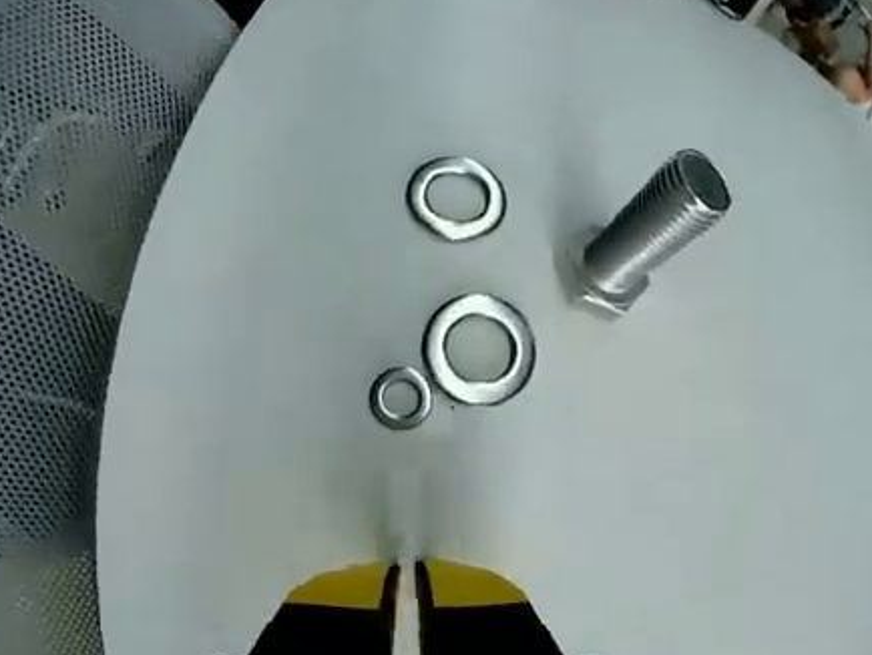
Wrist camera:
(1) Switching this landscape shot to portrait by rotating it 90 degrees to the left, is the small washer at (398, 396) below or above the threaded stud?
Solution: below
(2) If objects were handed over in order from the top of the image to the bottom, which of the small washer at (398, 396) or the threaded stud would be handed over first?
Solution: the threaded stud
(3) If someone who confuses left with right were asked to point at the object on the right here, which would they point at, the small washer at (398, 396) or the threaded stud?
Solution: the small washer
